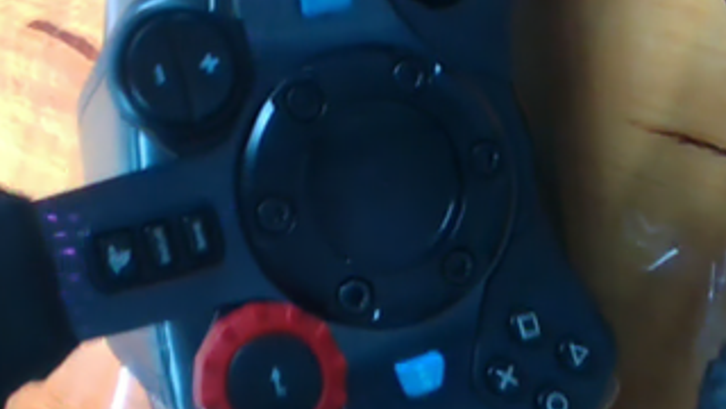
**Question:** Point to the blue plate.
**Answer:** No blue plate in view, so I can't say.

